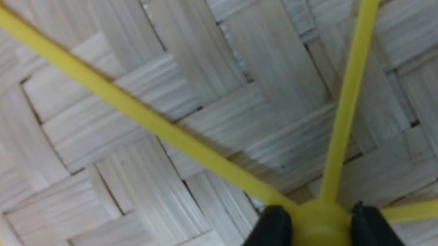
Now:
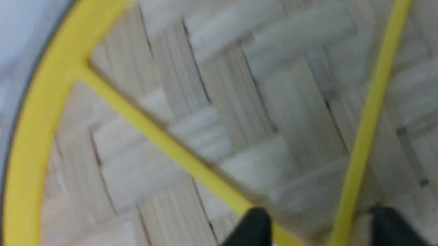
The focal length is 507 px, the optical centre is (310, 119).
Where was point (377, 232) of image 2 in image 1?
on the gripper
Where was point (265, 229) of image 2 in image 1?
on the gripper
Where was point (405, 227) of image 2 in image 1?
on the gripper
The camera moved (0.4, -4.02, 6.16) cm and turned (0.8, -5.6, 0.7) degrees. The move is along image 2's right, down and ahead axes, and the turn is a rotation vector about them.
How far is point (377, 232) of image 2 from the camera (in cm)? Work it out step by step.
Same point in image 1: it moves with the camera, so can't triangulate
Estimated depth ~ 10.5 cm
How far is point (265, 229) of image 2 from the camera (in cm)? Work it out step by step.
Same point in image 1: it moves with the camera, so can't triangulate
Estimated depth ~ 10.3 cm
